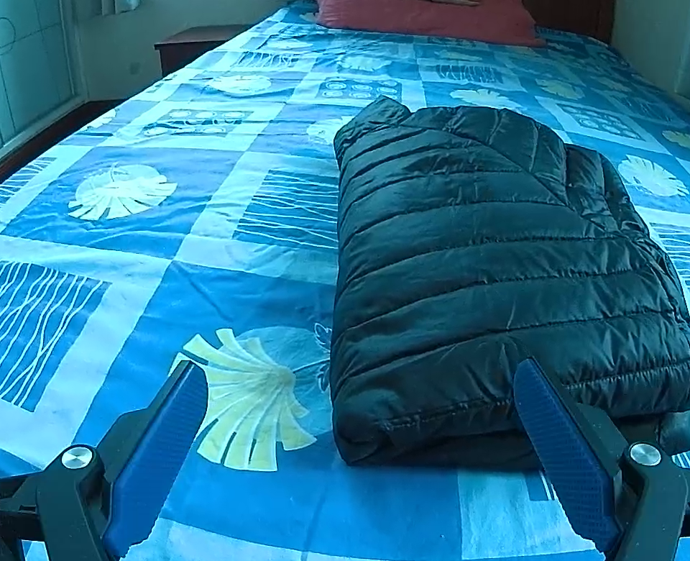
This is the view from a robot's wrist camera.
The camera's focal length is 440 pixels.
> How far off is the nightstand located at [191, 44] from the black quilted puffer jacket located at [494, 262]?
(a) 47 cm
(b) 24 cm
(c) 91 cm
(d) 176 cm
(d) 176 cm
> How far back from the lens is the black quilted puffer jacket located at [494, 262]?
(a) 25 cm
(b) 38 cm
(a) 25 cm
> Depth estimate for the bed located at [83, 298], please.
(a) 23 cm
(b) 33 cm
(c) 74 cm
(d) 50 cm
(b) 33 cm
> From this vantage point, how far off is the nightstand located at [191, 44]?
(a) 108 cm
(b) 155 cm
(b) 155 cm
> Estimate depth: point [409, 504].
(a) 22 cm
(b) 5 cm
(c) 13 cm
(d) 8 cm
(a) 22 cm
> Depth estimate for point [545, 510], please.
(a) 11 cm
(b) 6 cm
(c) 3 cm
(d) 22 cm
(d) 22 cm
